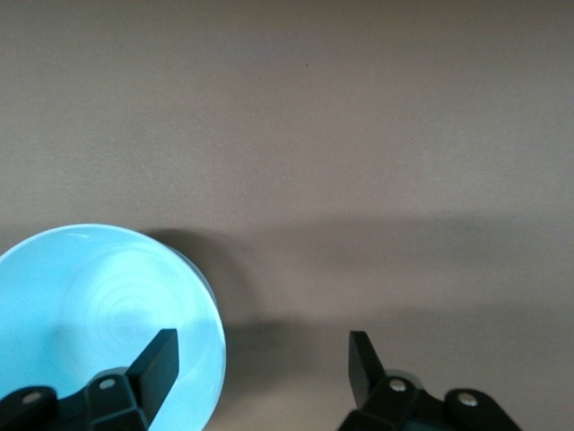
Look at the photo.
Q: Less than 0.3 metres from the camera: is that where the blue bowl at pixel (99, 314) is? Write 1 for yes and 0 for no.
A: 1
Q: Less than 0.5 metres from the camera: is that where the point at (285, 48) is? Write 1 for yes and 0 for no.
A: 1
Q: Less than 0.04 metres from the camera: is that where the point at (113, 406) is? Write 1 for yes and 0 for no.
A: 0
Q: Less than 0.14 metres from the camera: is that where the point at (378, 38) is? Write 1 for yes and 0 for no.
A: 0
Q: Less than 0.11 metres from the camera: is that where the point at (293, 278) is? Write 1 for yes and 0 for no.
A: 0
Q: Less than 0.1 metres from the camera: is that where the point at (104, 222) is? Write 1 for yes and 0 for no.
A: 0
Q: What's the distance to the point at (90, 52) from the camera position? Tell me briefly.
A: Depth: 0.194 metres.
